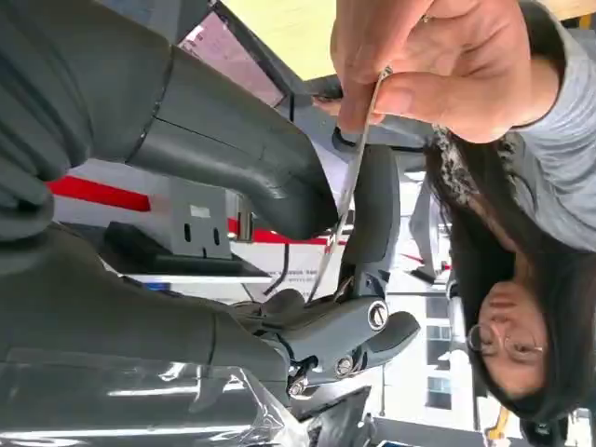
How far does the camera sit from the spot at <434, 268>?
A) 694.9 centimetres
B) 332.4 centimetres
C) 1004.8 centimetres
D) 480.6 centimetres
B
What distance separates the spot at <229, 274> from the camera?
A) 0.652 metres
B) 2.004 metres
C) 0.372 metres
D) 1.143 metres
D
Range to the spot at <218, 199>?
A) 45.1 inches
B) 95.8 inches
A
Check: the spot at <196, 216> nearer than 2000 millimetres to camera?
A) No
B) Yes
B
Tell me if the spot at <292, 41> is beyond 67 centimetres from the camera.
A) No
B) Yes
A
